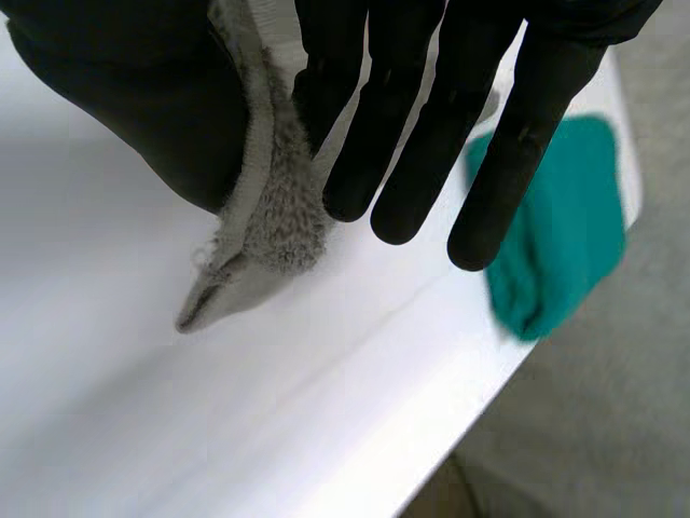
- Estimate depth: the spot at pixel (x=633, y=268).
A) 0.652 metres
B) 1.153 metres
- A
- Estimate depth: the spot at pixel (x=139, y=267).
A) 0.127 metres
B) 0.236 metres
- B
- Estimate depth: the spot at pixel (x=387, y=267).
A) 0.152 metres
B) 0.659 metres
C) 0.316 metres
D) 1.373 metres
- C
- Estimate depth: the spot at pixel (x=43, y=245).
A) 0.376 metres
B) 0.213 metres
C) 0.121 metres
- B
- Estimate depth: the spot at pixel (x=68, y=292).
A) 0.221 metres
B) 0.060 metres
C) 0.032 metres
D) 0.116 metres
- A
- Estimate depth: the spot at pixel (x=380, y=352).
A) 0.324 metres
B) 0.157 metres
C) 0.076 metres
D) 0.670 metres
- A
